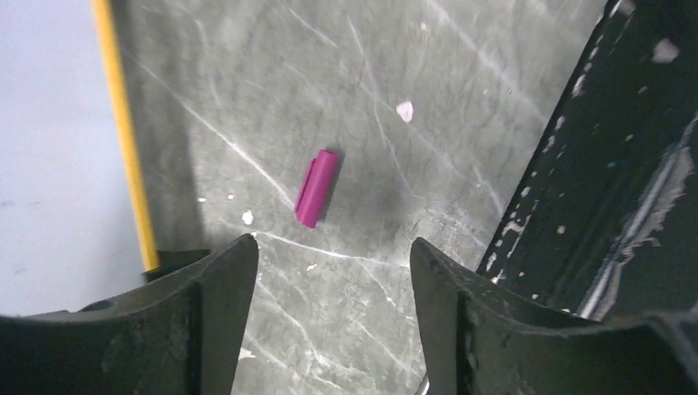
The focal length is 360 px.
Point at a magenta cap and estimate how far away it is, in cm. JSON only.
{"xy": [321, 170], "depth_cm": 19.1}
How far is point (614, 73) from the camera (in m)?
0.18
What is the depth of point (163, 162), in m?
0.20
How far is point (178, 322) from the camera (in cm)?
7.8
